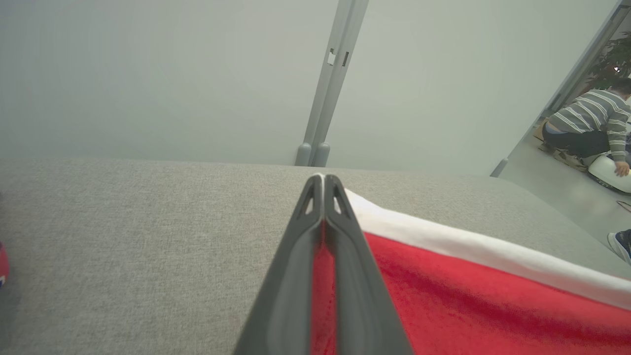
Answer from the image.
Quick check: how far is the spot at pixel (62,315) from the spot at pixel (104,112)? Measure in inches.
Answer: It's about 17.8 in.
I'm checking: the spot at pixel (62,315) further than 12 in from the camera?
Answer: nope
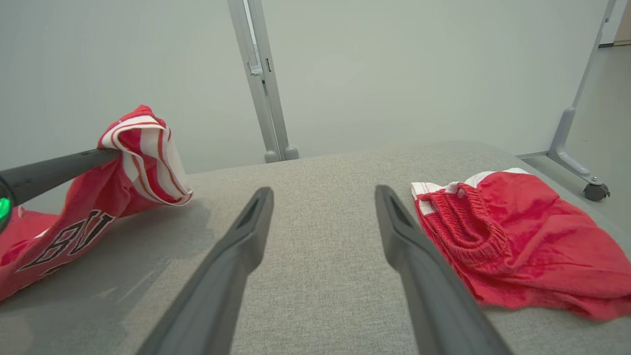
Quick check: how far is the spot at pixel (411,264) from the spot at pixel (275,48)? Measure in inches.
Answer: It's about 26.2 in.
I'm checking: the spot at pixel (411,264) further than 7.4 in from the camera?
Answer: nope
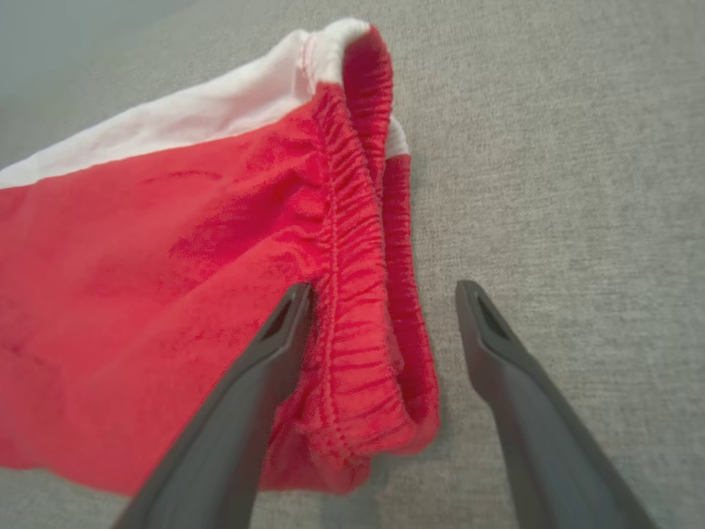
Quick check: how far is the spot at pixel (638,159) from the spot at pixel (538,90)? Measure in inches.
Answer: It's about 1.7 in.
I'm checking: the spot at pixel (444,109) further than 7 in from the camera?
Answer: nope
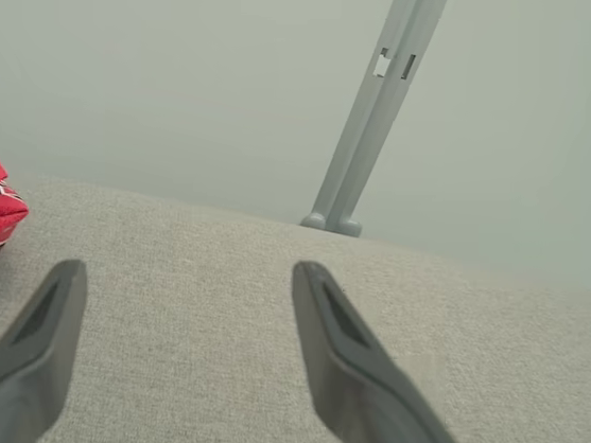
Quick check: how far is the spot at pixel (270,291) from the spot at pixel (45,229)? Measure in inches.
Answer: It's about 6.1 in.
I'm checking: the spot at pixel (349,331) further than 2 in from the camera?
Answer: yep
